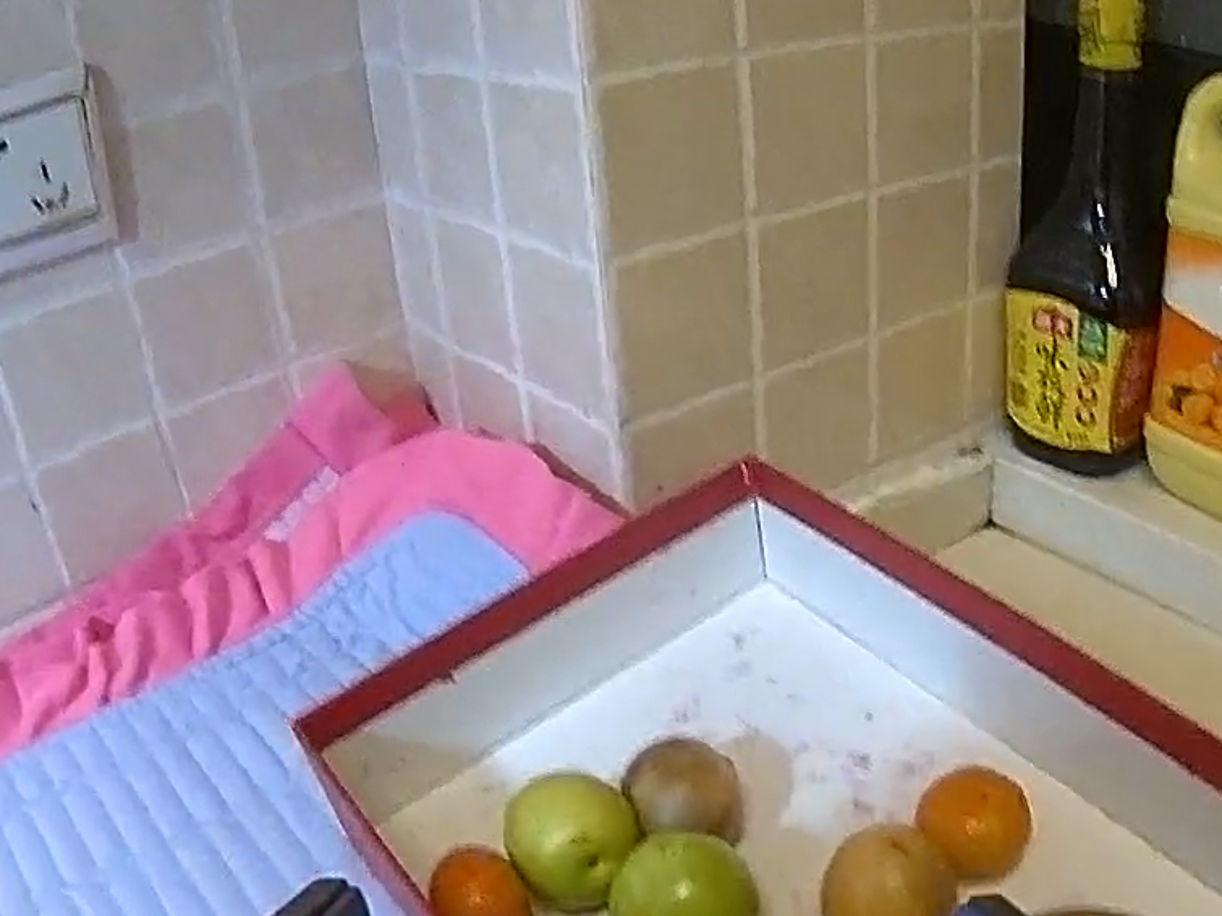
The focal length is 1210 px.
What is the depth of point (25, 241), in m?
0.48
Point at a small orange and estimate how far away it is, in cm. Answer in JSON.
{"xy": [483, 907], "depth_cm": 39.1}
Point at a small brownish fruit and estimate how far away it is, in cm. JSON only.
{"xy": [685, 785], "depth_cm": 41.7}
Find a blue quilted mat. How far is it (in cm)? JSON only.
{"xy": [127, 866], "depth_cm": 46.1}
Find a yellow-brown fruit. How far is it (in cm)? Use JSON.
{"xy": [887, 890], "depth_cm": 37.4}
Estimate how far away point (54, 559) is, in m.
0.57
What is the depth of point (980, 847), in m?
0.39
